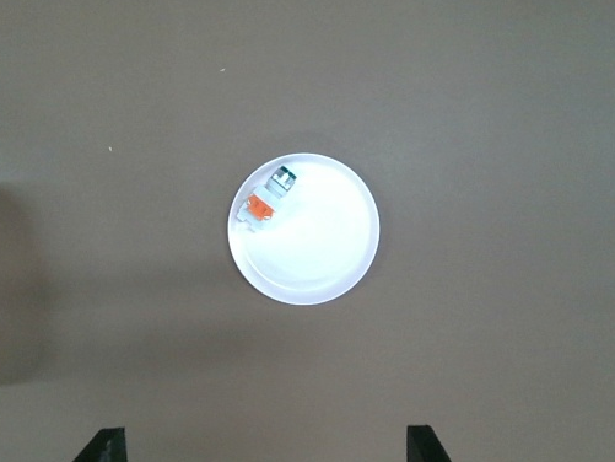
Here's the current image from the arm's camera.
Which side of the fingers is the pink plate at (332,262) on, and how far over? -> Right: 57 mm.
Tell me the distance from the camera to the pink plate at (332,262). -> 595 mm.
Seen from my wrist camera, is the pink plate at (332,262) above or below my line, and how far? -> Up: 10 mm.
